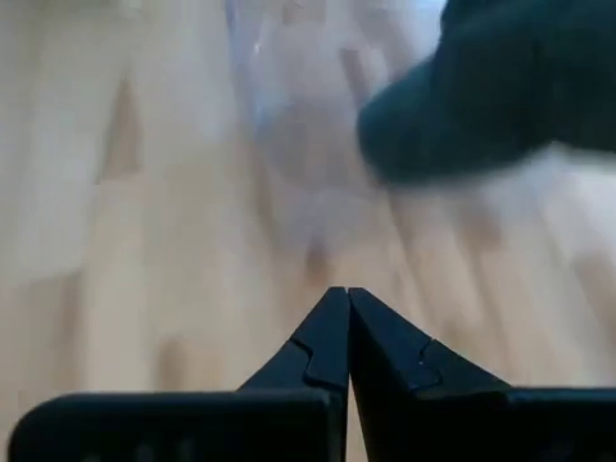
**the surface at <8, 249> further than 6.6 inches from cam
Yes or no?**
yes

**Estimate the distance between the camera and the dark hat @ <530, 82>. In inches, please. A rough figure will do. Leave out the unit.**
8

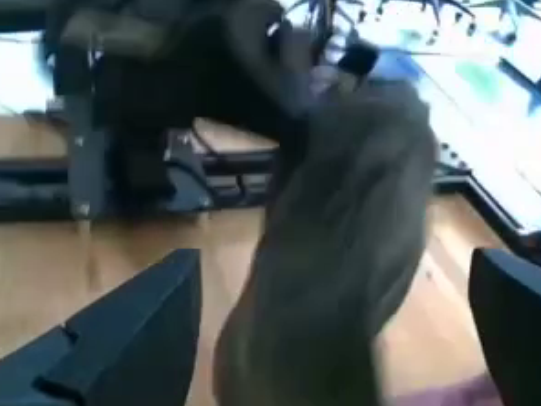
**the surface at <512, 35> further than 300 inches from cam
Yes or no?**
no

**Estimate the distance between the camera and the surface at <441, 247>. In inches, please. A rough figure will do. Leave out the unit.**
24

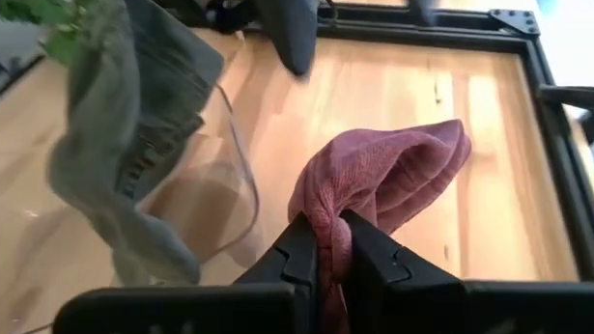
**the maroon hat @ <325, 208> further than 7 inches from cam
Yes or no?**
no

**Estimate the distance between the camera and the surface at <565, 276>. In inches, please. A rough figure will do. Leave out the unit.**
11

